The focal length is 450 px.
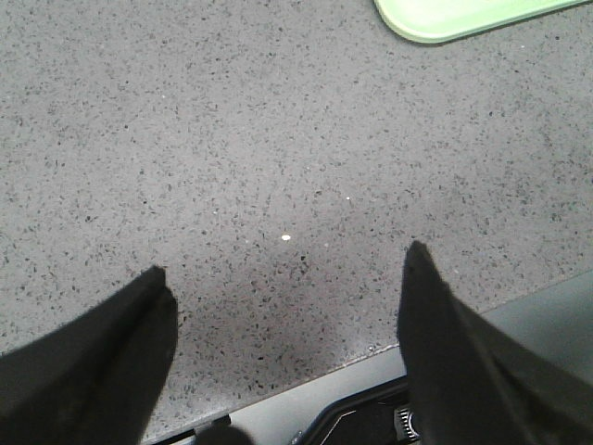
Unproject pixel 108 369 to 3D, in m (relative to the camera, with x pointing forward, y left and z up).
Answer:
(0.081, 0.033, -0.029)

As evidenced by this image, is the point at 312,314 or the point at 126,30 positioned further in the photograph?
the point at 126,30

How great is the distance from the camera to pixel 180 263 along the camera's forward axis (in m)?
0.260

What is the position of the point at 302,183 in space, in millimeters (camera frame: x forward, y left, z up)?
(277, -3, 12)

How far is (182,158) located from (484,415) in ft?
0.779

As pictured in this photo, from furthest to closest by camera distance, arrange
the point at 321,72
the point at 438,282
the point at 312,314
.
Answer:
the point at 321,72 > the point at 312,314 > the point at 438,282

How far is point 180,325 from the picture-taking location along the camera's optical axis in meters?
0.249

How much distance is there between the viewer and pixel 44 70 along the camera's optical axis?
0.298m

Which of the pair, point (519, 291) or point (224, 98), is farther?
point (224, 98)

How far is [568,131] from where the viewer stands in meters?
0.291

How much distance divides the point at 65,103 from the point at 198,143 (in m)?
0.089

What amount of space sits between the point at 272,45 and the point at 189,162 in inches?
3.90

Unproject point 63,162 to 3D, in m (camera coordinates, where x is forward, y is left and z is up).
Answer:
(0.278, 0.142, 0.024)

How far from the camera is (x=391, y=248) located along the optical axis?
265mm

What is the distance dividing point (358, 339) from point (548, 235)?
0.424 feet

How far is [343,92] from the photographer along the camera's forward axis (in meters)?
0.298

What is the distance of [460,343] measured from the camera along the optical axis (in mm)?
85

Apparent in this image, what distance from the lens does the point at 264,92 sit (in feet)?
0.973

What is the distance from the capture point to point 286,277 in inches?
10.18

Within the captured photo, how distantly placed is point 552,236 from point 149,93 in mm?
262

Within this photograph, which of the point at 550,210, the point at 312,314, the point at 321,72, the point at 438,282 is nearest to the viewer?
the point at 438,282

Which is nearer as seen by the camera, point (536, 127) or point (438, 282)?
point (438, 282)

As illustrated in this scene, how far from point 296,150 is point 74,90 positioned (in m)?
0.148
